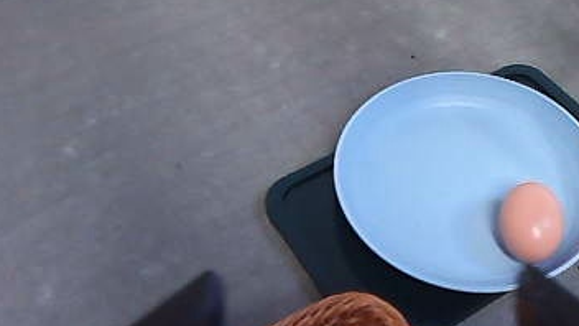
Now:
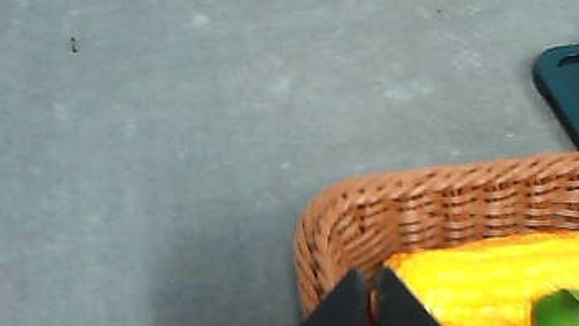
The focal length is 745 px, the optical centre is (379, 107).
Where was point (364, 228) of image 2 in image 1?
out of view
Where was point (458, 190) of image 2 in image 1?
out of view
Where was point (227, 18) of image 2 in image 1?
out of view
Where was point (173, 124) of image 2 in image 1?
out of view
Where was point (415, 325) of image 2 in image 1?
on the gripper
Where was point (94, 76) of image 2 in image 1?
out of view
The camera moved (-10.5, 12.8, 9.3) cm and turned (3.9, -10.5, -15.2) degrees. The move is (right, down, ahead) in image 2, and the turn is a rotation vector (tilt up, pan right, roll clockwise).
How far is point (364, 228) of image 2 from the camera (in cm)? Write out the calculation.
Same point in image 1: out of view, so can't triangulate
Depth by eye ≈ 32.5 cm
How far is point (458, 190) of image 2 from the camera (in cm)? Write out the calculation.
Same point in image 1: out of view, so can't triangulate
Depth by eye ≈ 33.3 cm
